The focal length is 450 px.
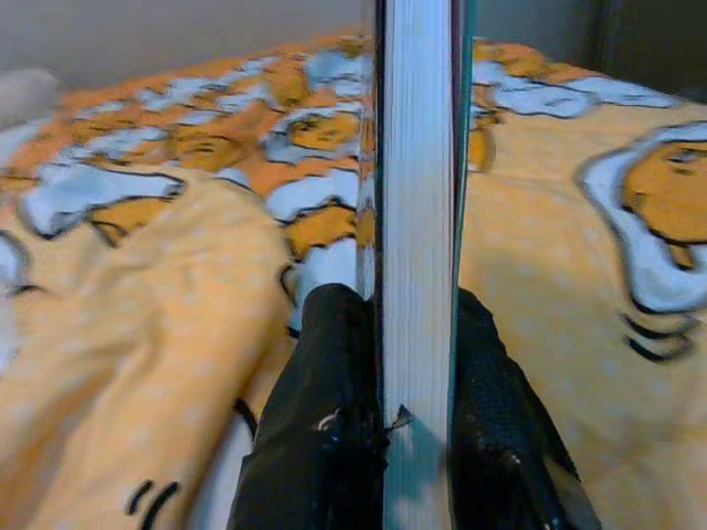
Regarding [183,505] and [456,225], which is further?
[183,505]

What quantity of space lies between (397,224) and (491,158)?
432 millimetres

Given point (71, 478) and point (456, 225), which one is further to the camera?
point (71, 478)

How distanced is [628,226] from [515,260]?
0.092 metres

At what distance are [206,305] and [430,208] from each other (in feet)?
0.826

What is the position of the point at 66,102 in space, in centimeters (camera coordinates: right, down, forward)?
(-68.4, -38.8, 106.0)

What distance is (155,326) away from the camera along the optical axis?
287 millimetres

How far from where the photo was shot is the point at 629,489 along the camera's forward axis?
22.7cm

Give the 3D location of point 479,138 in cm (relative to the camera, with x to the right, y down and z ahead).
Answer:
(14.1, -14.2, 50.3)

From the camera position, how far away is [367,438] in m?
0.061

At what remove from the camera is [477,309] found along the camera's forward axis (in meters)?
0.081

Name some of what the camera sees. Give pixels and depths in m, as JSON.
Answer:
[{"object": "thin book", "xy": [417, 222], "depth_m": 0.066}]

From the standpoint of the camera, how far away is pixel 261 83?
0.908 metres

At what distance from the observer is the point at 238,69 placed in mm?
1053

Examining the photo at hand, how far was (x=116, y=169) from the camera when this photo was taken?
481mm

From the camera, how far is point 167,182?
1.547 ft

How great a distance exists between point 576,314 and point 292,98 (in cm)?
62.0

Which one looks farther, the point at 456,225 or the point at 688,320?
the point at 688,320
